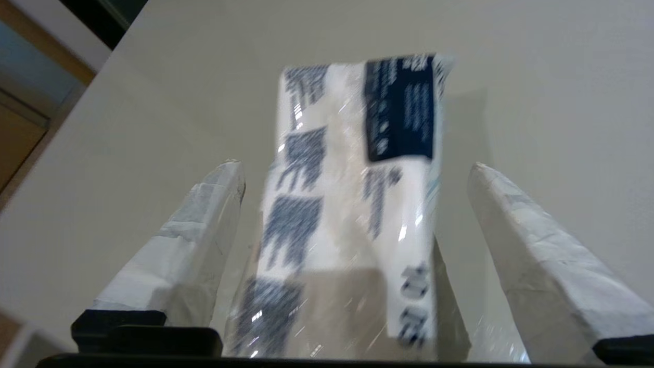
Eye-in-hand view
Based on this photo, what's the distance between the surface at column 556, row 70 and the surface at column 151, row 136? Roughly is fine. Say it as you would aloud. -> Three hundred forty-eight millimetres.
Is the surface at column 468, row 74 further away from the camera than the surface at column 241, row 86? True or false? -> False.
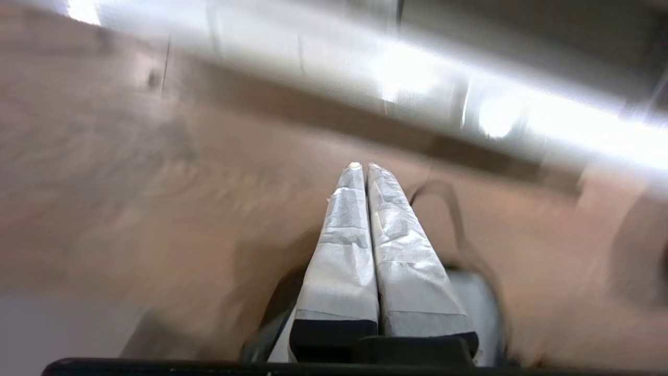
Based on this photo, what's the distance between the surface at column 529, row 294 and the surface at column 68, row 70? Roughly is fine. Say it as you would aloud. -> One thousand two hundred ninety-three millimetres.
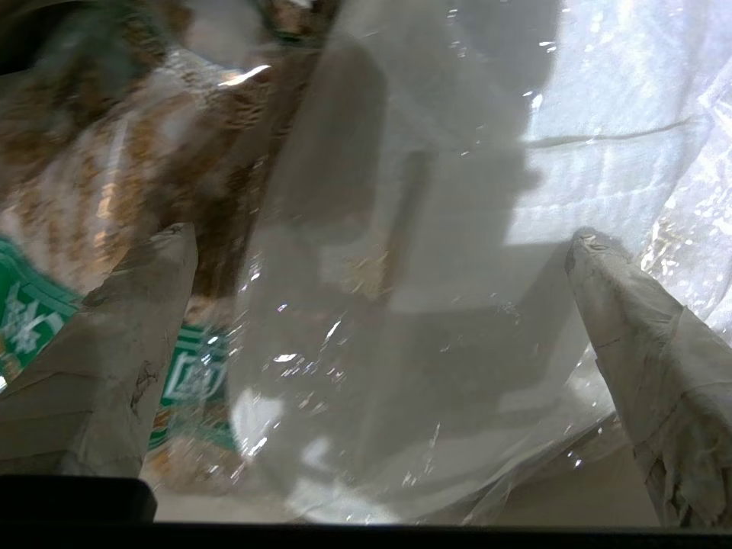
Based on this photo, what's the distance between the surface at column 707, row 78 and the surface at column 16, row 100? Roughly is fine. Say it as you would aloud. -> One hundred eighty millimetres.
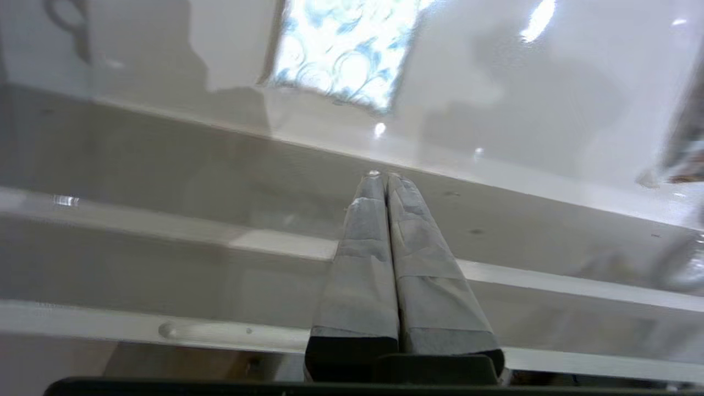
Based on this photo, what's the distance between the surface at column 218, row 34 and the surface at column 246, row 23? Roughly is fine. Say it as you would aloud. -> Twenty-six millimetres.
